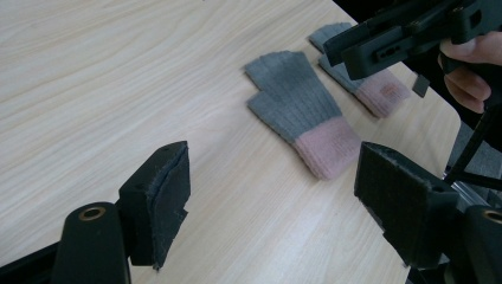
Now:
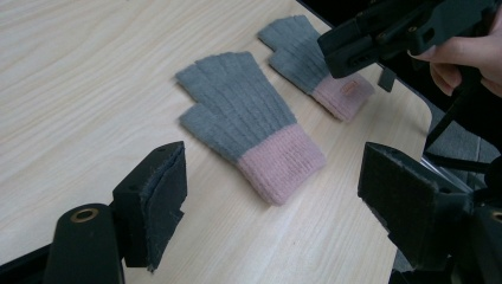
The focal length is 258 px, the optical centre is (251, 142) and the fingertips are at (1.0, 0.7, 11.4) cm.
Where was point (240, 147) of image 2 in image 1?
[297, 130]
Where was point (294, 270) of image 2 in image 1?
[336, 235]
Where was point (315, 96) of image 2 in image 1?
[357, 95]
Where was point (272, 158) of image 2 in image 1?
[322, 141]
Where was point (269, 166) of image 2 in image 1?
[320, 147]
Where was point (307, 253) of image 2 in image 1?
[346, 224]
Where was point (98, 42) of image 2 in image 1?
[183, 34]
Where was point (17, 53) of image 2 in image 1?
[124, 40]
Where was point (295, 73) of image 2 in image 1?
[341, 73]
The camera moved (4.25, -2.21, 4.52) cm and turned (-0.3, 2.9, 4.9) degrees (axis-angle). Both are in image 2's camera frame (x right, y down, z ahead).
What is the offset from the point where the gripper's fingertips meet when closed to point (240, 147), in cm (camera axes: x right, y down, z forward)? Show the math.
In image 1: (297, 130)
Lens distortion: small
Without the rotation = (297, 130) rotated by (0.3, -2.9, -4.9) degrees = (282, 125)
Parallax in x = 282 - 240 = 42 px
Pixels from centre = 282 - 251 = 31 px
Depth = (focal length · move right - pixels from centre · move ahead) / parallax = (258 · 4.25 - 31 · 4.52) / 42 = (1096.5 - 140.12) / 42 = 956.38 / 42 = 22.8 cm
Right of the camera = (x - centre x) · depth / focal length = (240 - 251) · 22.8 / 258 = -1.0 cm
Down from the camera = (y - centre y) · depth / focal length = (147 - 142) · 22.8 / 258 = 0.4 cm
Offset = (right, down, depth) - fingertips = (-1.0, 0.4, 22.8) - (1.0, 0.7, 11.4) = (-2.0, -0.3, 11.4) cm
Would closing now pinch that exact spot? no
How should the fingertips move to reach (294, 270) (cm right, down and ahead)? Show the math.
In image 1: (336, 235)
Lens distortion: small
Without the rotation = (336, 235) rotated by (0.3, -2.9, -4.9) degrees = (329, 225)
Parallax in y = 225 - 270 = -45 px
Pixels from centre = 225 - 142 = 83 px
Depth = (focal length · move down - pixels from centre · move ahead) / parallax = (258 · (-2.21) - 83 · 4.52) / (-45) = (-570.18 - 375.16) / (-45) = -945.34 / (-45) = 21.0 cm
Right of the camera = (x - centre x) · depth / focal length = (294 - 251) · 21.0 / 258 = 3.5 cm
Down from the camera = (y - centre y) · depth / focal length = (270 - 142) · 21.0 / 258 = 10.4 cm
Offset = (right, down, depth) - fingertips = (3.5, 10.4, 21.0) - (1.0, 0.7, 11.4) = (2.5, 9.7, 9.6) cm
Would closing now pinch that exact spot? no
